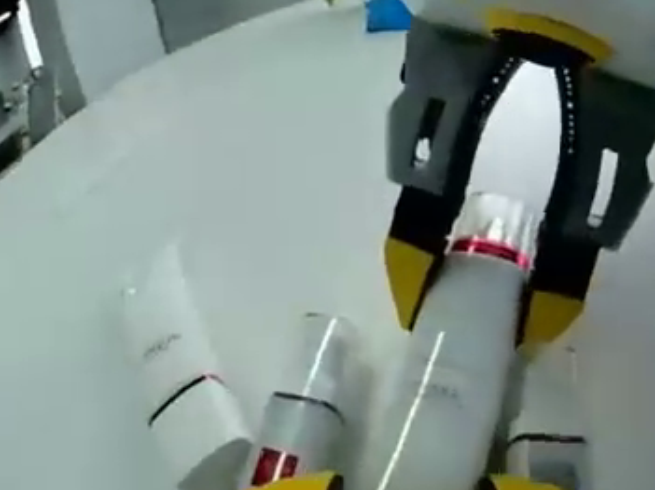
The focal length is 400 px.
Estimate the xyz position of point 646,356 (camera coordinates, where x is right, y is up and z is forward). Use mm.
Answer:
(149, -50, 137)

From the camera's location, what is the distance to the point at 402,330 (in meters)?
0.183

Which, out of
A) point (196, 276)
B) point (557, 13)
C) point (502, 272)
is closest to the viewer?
point (557, 13)

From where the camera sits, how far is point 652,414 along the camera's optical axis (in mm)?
117

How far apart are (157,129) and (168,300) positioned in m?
0.374

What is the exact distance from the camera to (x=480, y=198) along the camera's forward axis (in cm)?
18.6

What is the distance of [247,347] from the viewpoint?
197mm

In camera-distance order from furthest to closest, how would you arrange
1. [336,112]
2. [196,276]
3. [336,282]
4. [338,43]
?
[338,43]
[336,112]
[196,276]
[336,282]

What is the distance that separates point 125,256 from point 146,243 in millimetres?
20

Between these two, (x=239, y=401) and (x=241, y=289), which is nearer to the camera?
(x=239, y=401)

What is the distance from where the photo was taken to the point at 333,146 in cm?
33.3

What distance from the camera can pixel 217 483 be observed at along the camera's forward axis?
0.134 meters

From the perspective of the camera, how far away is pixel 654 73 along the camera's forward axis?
0.192 ft

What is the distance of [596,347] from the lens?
14.9 cm

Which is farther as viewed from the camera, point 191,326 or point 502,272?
point 191,326

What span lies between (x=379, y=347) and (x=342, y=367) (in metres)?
0.031

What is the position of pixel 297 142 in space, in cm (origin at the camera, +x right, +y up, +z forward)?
(-2.9, 9.3, 35.2)

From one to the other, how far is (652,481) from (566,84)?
0.158m

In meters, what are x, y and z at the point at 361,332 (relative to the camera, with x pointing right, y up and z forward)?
(0.016, -0.042, 0.187)

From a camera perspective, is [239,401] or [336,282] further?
[336,282]

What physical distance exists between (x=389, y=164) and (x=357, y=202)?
12.4 centimetres

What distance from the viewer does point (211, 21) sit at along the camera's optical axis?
2950 mm

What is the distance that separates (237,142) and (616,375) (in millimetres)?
367
